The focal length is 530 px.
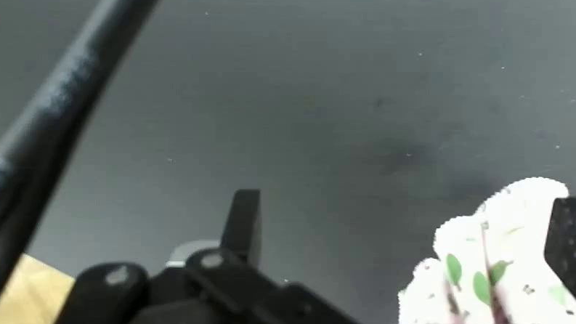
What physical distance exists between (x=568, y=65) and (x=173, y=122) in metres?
0.345

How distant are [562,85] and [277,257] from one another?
12.08 inches

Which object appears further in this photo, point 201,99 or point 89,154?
point 89,154

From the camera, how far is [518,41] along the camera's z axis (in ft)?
1.347

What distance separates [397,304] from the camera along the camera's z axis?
0.537m

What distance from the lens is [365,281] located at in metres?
0.534

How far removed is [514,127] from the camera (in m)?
0.439

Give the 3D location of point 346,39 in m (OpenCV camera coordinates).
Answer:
(0.049, -0.102, 0.440)

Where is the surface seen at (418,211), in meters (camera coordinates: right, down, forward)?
(0.121, 0.045, 0.489)

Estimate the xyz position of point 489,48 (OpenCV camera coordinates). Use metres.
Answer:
(0.160, -0.091, 0.418)

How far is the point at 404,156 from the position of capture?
471 mm

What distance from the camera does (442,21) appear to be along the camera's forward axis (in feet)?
1.368

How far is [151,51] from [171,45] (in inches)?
0.83

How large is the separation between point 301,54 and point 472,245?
23.0cm

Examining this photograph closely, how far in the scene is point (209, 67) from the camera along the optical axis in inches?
18.81

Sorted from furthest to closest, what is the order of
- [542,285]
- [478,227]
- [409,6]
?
[409,6] → [478,227] → [542,285]

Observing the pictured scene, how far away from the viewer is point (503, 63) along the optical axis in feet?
1.378

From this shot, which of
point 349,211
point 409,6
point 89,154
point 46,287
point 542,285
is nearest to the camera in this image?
point 542,285

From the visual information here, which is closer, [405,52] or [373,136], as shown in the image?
[405,52]

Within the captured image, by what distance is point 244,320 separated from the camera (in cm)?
9.5

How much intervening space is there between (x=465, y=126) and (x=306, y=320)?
1.284 ft

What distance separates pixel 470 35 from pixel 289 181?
0.207 m

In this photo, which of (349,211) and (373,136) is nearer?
(373,136)
